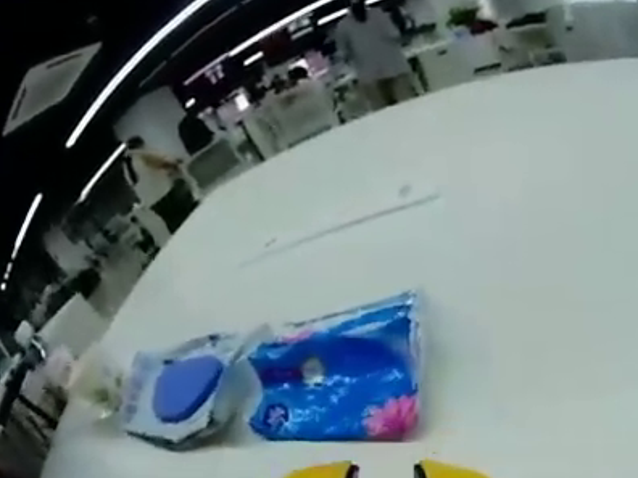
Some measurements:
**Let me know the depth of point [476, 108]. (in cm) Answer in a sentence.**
The distance from the camera to point [476, 108] is 56.7 centimeters.

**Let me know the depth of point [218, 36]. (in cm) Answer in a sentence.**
The distance from the camera to point [218, 36] is 442.2 centimeters.

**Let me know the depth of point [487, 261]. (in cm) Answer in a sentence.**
The distance from the camera to point [487, 261] is 24.6 centimeters.

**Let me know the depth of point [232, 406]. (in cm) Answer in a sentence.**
The distance from the camera to point [232, 406] is 24.7 centimeters.

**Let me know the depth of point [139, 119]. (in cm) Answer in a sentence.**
The distance from the camera to point [139, 119] is 457.1 centimeters.

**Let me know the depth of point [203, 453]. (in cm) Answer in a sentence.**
The distance from the camera to point [203, 453] is 23.5 centimeters.

